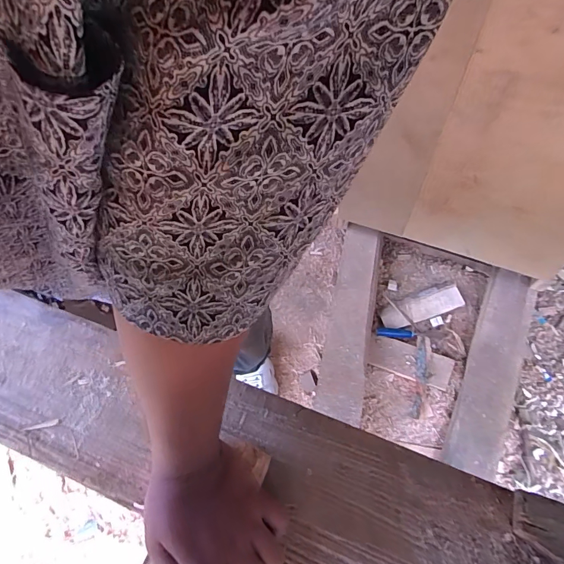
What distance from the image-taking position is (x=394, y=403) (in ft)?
3.803

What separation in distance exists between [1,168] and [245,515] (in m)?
0.331

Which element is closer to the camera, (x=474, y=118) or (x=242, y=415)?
(x=242, y=415)

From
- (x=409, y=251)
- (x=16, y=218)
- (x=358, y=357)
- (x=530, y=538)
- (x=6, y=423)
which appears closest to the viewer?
(x=16, y=218)

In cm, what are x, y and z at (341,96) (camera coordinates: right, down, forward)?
(2.2, -6.9, 15.1)

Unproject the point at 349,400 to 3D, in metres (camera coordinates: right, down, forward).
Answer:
(0.176, 0.309, 1.071)

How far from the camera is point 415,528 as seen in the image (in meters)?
0.395

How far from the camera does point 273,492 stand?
0.407m

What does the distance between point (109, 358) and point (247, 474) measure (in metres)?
0.211

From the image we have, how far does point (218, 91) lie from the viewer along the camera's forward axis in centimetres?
13.2

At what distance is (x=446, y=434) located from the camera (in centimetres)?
112.9

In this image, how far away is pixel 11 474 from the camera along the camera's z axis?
3.839 ft

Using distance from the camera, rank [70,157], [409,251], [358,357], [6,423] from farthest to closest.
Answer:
[409,251] → [358,357] → [6,423] → [70,157]

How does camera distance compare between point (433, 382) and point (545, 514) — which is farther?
point (433, 382)

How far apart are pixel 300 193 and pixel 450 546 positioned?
388mm

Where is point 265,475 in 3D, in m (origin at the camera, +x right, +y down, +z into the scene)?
(-0.017, 0.196, 0.415)

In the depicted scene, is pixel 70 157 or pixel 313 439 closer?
pixel 70 157

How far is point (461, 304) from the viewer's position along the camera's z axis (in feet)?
4.186

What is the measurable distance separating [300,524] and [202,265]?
1.038ft

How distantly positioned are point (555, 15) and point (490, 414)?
0.902m

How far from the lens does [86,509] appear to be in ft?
3.523

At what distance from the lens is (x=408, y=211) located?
108.2 centimetres

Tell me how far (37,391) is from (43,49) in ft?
1.446
